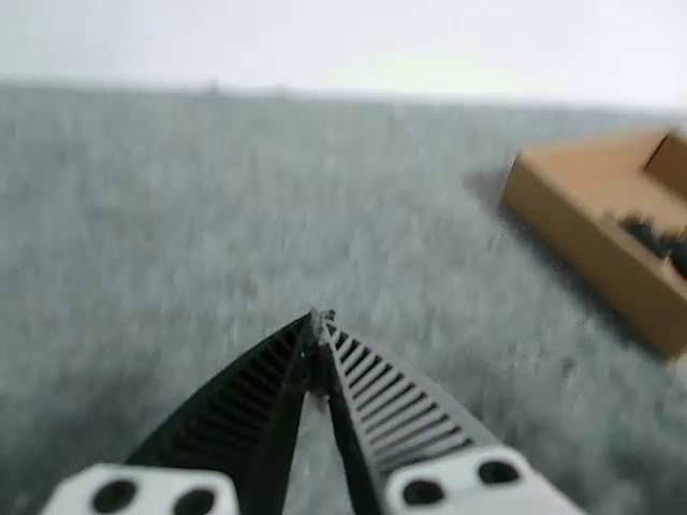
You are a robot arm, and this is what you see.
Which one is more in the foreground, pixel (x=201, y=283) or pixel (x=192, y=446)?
Pixel (x=192, y=446)

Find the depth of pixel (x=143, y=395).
0.212m

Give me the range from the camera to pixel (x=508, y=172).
0.379m

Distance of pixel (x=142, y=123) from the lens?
0.379m

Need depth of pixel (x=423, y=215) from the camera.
0.327m

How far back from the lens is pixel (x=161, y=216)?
0.301m

